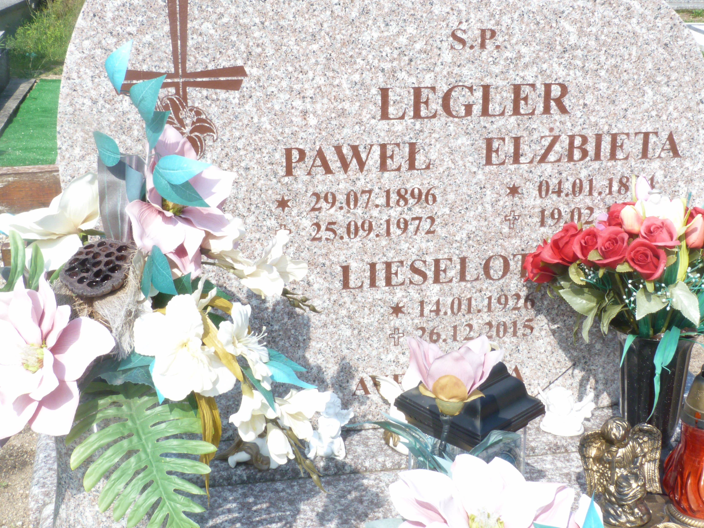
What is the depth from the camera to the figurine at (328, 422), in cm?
174.2
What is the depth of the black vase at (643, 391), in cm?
174.2
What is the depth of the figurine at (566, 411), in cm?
182.3
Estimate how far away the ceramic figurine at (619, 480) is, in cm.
148.4
